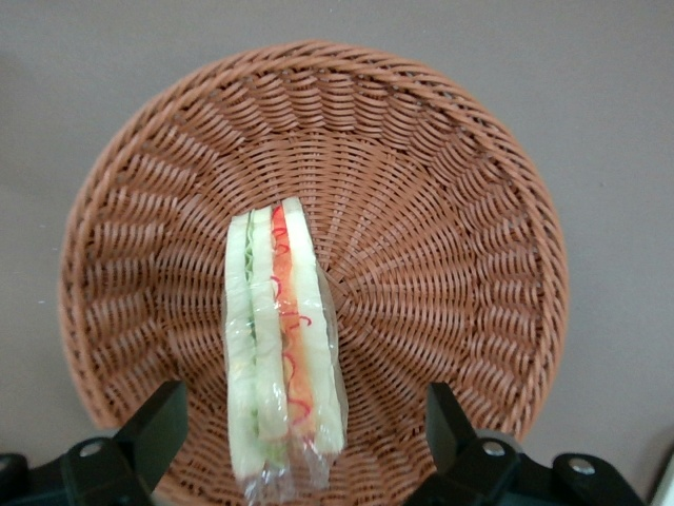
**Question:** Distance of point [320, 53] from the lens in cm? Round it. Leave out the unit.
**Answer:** 22

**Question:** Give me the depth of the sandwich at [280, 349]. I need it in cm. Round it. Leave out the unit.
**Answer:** 18

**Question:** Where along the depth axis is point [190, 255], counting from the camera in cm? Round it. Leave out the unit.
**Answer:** 27

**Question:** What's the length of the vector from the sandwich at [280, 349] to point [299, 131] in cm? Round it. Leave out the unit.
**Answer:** 15

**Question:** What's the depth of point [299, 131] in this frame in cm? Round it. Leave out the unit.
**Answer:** 27

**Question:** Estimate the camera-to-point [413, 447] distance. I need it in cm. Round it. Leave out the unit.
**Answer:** 27

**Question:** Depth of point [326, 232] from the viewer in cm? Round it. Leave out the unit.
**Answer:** 27

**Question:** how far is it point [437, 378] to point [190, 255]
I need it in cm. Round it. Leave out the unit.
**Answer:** 19

